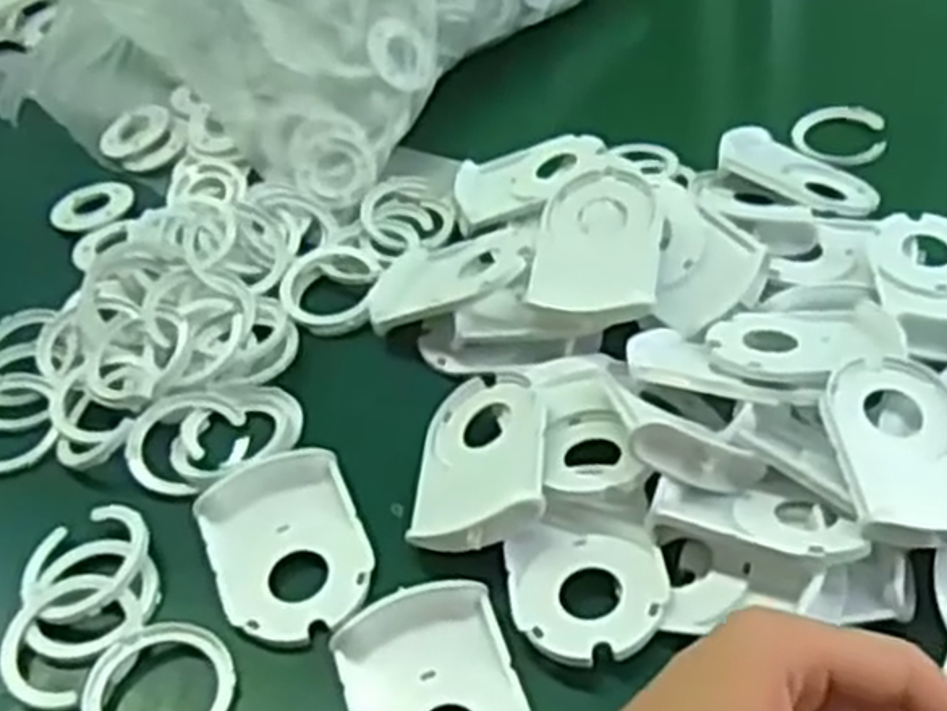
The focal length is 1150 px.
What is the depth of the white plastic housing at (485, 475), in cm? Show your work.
Opposite edges: (476, 378), (476, 551)
Physical size: about 7.0 cm
Apparent size = 551 - 378 = 173 px
Depth = focal length * physical size / apparent size = 1150 * 7.0 / 173 = 46.5 cm
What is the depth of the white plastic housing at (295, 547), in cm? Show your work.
Opposite edges: (248, 462), (304, 646)
Physical size: about 7.6 cm
Apparent size = sqrt((304 - 248)^2 + (646 - 462)^2) = 192 px
Depth = focal length * physical size / apparent size = 1150 * 7.6 / 192 = 45.5 cm
